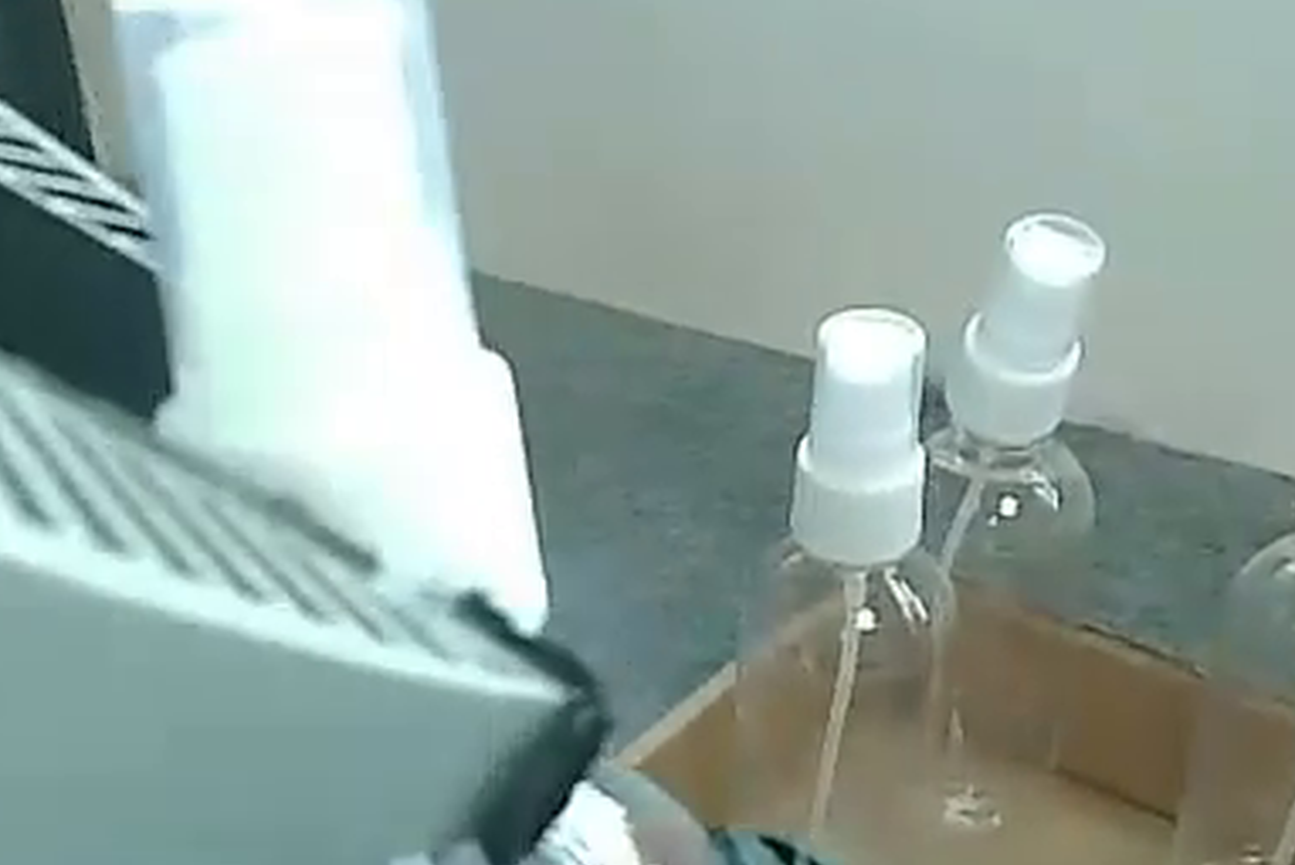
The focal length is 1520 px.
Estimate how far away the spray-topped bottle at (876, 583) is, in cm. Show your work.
Actual size ≈ 3.3 cm
Edge pixels: (771, 570), (946, 593)
Apparent size = √((946 − 771)² + (593 − 570)²) = 177 px
Depth = focal length × actual size ÷ apparent size = 1520 × 3.3 ÷ 177 = 28.3 cm
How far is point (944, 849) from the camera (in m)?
0.349
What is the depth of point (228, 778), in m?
0.075
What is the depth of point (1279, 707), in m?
0.286
